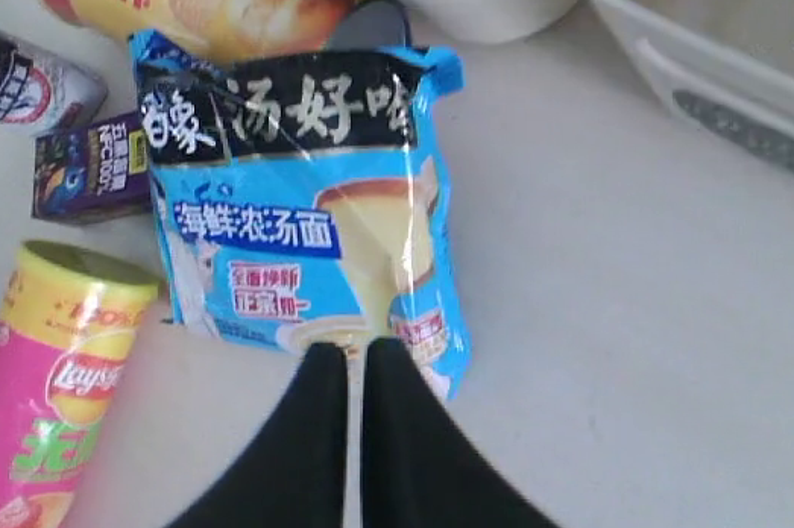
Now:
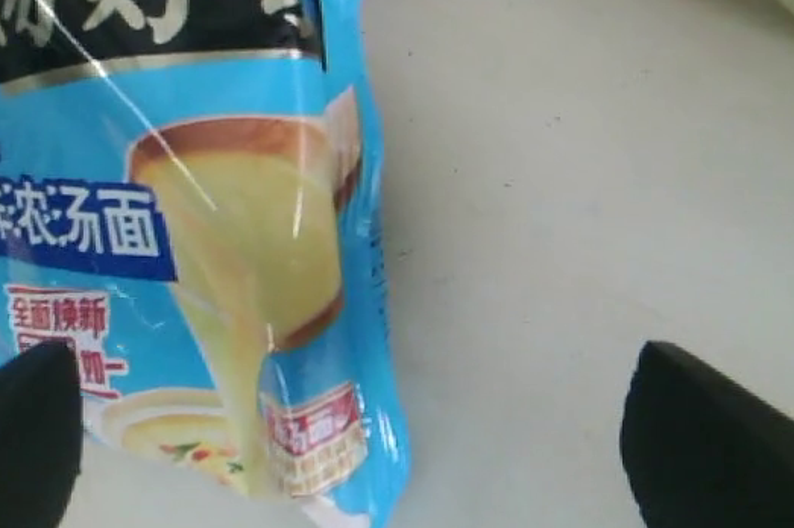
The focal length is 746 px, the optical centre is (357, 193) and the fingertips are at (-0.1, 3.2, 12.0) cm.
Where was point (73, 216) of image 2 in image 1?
[280, 225]
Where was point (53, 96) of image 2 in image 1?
[272, 165]
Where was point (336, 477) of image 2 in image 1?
[433, 356]
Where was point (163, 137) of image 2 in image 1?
[340, 189]
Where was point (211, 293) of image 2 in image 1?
[362, 265]
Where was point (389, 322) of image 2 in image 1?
[455, 277]
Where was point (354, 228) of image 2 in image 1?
[435, 228]
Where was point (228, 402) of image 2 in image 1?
[369, 322]
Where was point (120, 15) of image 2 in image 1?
[315, 129]
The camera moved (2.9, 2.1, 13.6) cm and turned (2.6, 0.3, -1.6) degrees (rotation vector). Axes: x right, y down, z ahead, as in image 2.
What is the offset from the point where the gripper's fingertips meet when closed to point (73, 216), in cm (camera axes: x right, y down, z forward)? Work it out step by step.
Same point in image 1: (280, 225)
Lens distortion: small
Without the rotation = (280, 225) rotated by (-2.6, -0.3, 1.6) degrees = (274, 257)
Parallax in x = 274 - 73 = 201 px
Pixels from centre = 274 - 357 = -83 px
Depth = (focal length * move right - pixels from centre * move ahead) / parallax = (746 * 2.9 - (-83) * 13.6) / 201 = (2163.4 - (-1128.8)) / 201 = 3292.2 / 201 = 16.4 cm
Right of the camera = (x - centre x) * depth / focal length = (73 - 357) * 16.4 / 746 = -6.2 cm
Down from the camera = (y - centre y) * depth / focal length = (216 - 193) * 16.4 / 746 = 0.5 cm
Offset = (right, down, depth) - fingertips = (-6.2, 0.5, 16.4) - (-0.1, 3.2, 12.0) = (-6.1, -2.7, 4.4) cm
Between the fingers? no
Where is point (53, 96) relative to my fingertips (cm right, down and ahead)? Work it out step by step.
Same point in image 1: (272, 165)
Lens distortion: small
Without the rotation = (272, 165) rotated by (-2.6, -0.3, 1.6) degrees = (268, 196)
Parallax in x = 268 - 53 = 215 px
Pixels from centre = 268 - 357 = -89 px
Depth = (focal length * move right - pixels from centre * move ahead) / parallax = (746 * 2.9 - (-89) * 13.6) / 215 = (2163.4 - (-1210.4)) / 215 = 3373.8 / 215 = 15.7 cm
Right of the camera = (x - centre x) * depth / focal length = (53 - 357) * 15.7 / 746 = -6.4 cm
Down from the camera = (y - centre y) * depth / focal length = (96 - 193) * 15.7 / 746 = -2.0 cm
Offset = (right, down, depth) - fingertips = (-6.4, -2.0, 15.7) - (-0.1, 3.2, 12.0) = (-6.3, -5.2, 3.7) cm
Between the fingers? no
